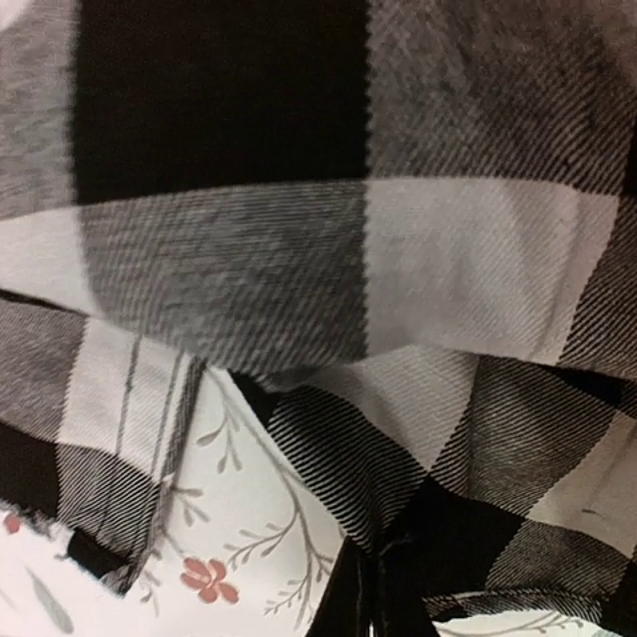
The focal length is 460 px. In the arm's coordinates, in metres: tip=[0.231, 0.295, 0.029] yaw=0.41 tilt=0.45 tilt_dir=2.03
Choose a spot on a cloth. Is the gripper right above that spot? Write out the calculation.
Cloth: pixel (471, 239)
Spot straight below the gripper: (372, 515)
Error right in the image ≈ 0.016 m
Error up in the image ≈ 0.063 m
Image right, in the arm's axes = (cos(yaw), sin(yaw)) = (cos(0.41), sin(0.41)) = (0.917, 0.399)
Image up, in the arm's axes = (-sin(yaw), cos(yaw)) = (-0.399, 0.917)
Move = error right · image right + error up · image up = 0.016 · (0.917, 0.399) + 0.063 · (-0.399, 0.917) = (-0.010, 0.064) m
Goal = tip + move = (0.231, 0.295) + (-0.010, 0.064) = (0.221, 0.359) m
Length of the move = √((-0.010)² + 0.064²) = 0.065 m
Lined up (within 0.02 m)? 0.065 ≥ 0.02, so no
